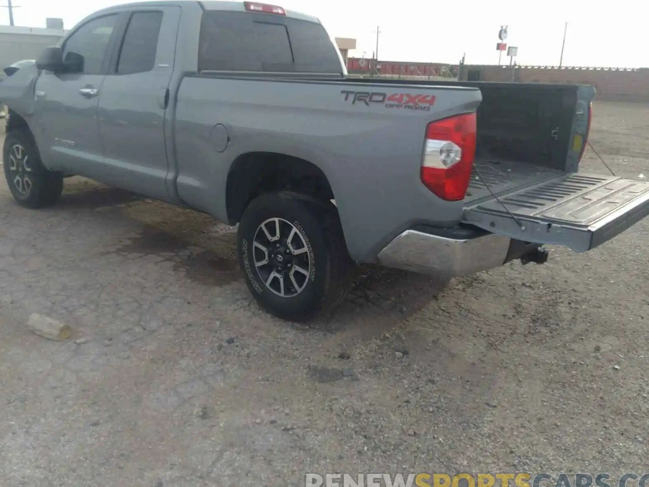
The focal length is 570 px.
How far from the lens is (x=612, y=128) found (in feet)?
54.0

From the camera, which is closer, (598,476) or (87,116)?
(598,476)

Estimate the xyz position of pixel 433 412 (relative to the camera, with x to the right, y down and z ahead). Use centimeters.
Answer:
(55, 86, 294)

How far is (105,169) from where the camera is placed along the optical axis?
15.9 feet

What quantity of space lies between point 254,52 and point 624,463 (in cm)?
367

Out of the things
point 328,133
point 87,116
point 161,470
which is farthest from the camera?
point 87,116

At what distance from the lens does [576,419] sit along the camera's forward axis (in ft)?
9.59

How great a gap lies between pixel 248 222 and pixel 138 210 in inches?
115

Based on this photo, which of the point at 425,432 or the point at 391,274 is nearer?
the point at 425,432

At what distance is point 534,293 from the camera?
14.4 feet

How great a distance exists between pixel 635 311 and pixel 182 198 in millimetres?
3393

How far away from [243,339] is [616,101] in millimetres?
33293

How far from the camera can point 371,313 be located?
13.0 feet

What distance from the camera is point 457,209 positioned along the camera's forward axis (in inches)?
113

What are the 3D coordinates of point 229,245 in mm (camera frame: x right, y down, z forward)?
(-880, 20, 5258)

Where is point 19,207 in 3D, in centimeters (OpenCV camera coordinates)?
(-332, -40, 613)

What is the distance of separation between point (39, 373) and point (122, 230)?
8.35 ft

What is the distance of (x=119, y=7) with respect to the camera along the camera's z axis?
4.76 meters

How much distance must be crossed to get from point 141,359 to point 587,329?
286cm

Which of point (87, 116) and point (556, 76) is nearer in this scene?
point (87, 116)

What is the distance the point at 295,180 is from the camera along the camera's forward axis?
3.85 metres

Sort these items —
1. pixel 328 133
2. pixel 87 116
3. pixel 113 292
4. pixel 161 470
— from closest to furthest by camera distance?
1. pixel 161 470
2. pixel 328 133
3. pixel 113 292
4. pixel 87 116

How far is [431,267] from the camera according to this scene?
2970mm
